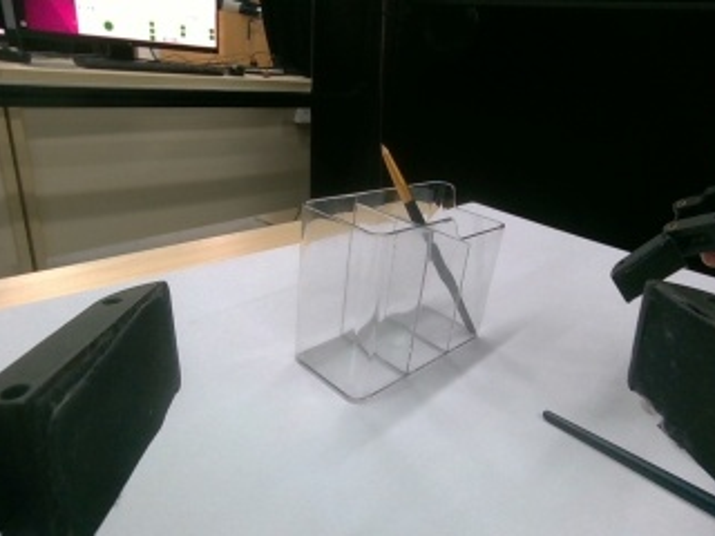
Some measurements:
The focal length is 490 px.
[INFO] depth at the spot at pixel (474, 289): 32 cm
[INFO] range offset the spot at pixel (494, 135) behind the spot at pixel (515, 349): 100 cm
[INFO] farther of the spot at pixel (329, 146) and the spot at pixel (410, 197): The spot at pixel (329, 146)
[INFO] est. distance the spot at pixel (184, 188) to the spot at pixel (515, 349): 148 cm
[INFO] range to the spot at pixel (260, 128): 175 cm
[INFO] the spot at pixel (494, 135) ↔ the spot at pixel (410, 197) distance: 113 cm
